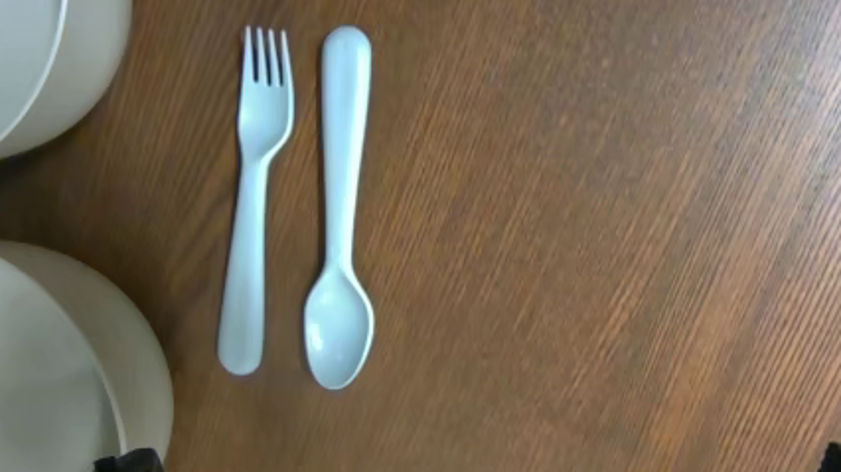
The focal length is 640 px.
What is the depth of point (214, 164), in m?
0.300
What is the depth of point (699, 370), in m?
0.286
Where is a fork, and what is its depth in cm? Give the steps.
Position in the image: (265, 121)
Edge pixels: (243, 374), (272, 30)
Size in the image = √((272 − 243)² + (374 − 30)²) = 345 px
True size ≈ 16.0 cm
Depth = focal length × true size / size in the image = 640 × 16.0 / 345 = 29.7 cm
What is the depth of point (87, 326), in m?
0.255
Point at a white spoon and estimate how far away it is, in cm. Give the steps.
Position in the image: (338, 309)
Edge pixels: (339, 28), (339, 388)
Size in the image = 388 − 28 = 360 px
True size ≈ 16.2 cm
Depth = focal length × true size / size in the image = 640 × 16.2 / 360 = 28.8 cm
